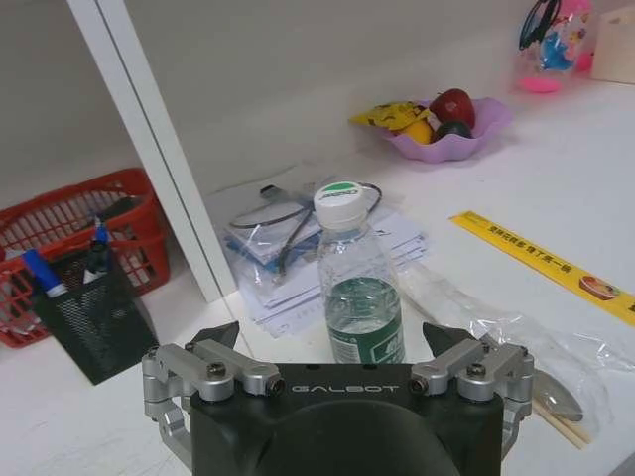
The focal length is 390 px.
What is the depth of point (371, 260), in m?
0.254
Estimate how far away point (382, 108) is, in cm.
66.0
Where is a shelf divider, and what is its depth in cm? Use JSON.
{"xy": [149, 149], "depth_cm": 35.3}
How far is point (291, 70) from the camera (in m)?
0.624
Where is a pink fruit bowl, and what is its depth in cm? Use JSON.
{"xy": [451, 125], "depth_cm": 61.6}
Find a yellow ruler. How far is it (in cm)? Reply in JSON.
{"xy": [546, 263], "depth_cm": 40.4}
